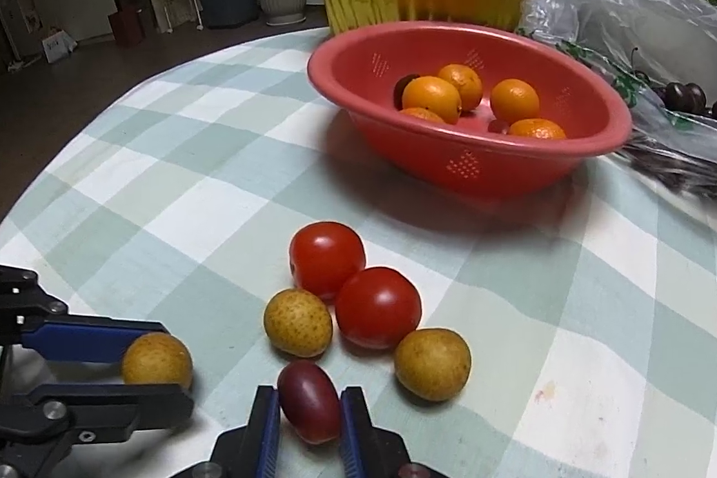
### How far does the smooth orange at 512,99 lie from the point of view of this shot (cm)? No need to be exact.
It's roughly 21 cm from the lens.

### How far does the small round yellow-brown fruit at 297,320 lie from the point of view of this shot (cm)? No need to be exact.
It's roughly 14 cm from the lens.

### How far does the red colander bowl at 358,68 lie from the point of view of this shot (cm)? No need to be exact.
It's roughly 23 cm from the lens.

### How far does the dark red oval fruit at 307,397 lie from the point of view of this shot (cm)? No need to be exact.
It's roughly 12 cm from the lens.

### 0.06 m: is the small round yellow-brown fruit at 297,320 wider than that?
No.

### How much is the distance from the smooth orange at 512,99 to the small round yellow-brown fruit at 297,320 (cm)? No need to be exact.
Roughly 21 cm in a straight line.

